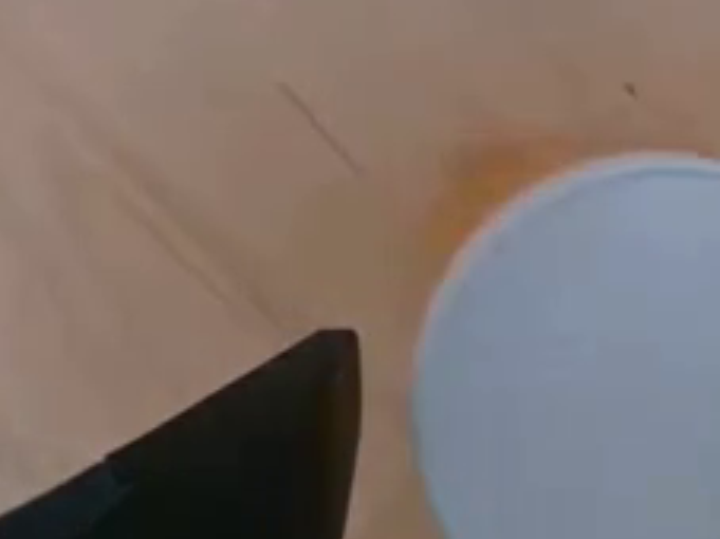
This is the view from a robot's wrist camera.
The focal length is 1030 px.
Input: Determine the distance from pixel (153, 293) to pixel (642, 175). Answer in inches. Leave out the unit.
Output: 3.5
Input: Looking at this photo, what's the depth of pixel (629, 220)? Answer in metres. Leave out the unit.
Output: 0.086
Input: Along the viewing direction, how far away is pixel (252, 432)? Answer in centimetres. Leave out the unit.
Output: 8.0
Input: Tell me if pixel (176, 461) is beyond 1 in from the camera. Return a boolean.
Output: True
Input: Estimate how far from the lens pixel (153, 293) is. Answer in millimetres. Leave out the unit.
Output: 156
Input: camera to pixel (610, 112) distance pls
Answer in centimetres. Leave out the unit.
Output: 14.8
